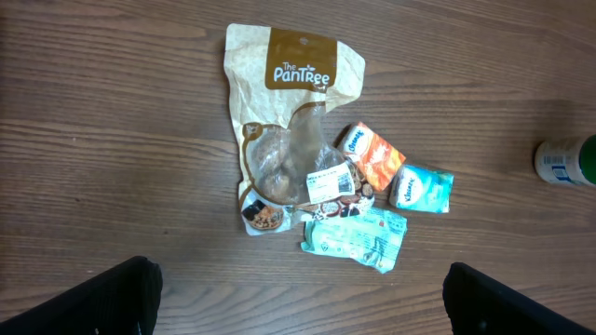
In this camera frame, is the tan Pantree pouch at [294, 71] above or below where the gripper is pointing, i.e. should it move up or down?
up

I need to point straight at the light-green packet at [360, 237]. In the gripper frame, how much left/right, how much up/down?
7.1 cm to the right; 15.1 cm down

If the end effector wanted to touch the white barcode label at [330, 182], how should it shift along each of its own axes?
3.2 cm to the right; 7.7 cm down; 20.0 cm forward

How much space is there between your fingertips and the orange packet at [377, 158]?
27.5 cm

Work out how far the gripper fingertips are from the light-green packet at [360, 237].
26.4 cm

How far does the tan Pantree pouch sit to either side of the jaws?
0.4 cm to the left

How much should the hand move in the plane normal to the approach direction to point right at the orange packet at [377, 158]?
9.1 cm to the right; 7.2 cm down

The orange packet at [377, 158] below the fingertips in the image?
no

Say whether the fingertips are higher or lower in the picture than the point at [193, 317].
higher

